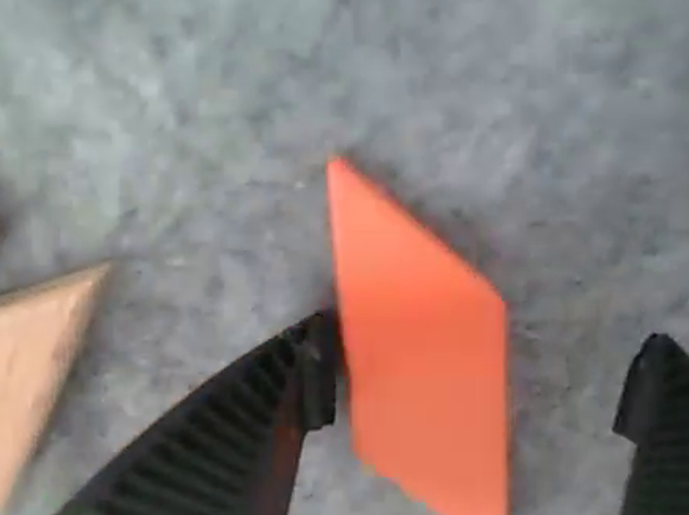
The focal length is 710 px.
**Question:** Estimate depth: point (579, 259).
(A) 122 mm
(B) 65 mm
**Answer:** A

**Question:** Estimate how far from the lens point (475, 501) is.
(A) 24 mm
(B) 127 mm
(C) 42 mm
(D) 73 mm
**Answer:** B

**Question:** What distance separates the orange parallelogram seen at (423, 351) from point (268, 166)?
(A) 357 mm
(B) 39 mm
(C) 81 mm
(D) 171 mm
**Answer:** B

